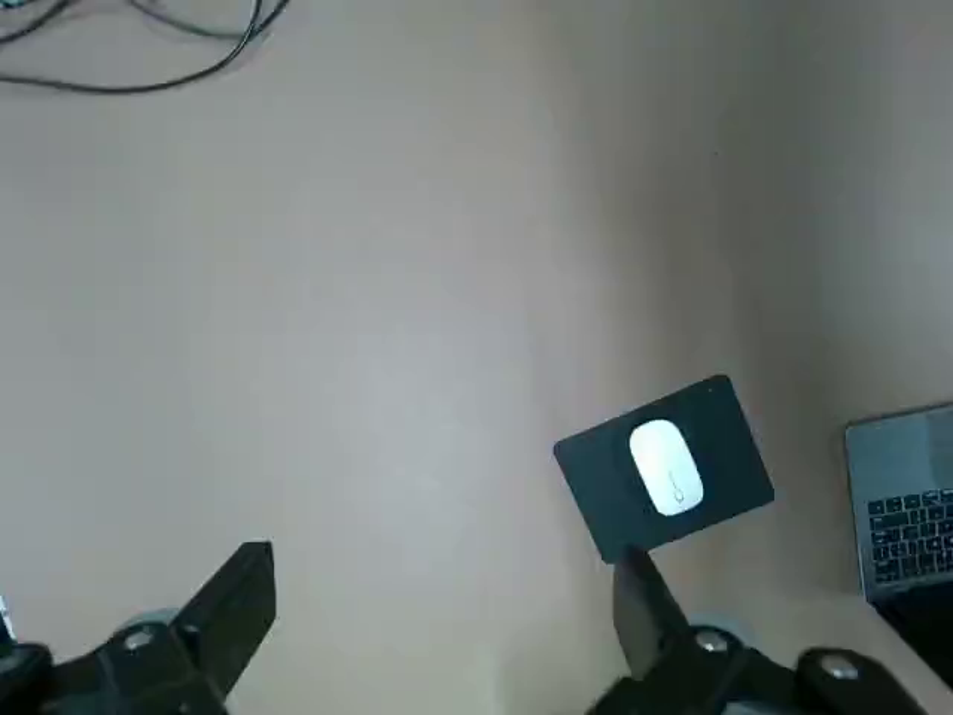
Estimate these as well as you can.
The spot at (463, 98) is 0.0 cm above the tabletop.
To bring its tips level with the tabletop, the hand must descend 48.3 cm.
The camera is 62.5 cm above the tabletop.
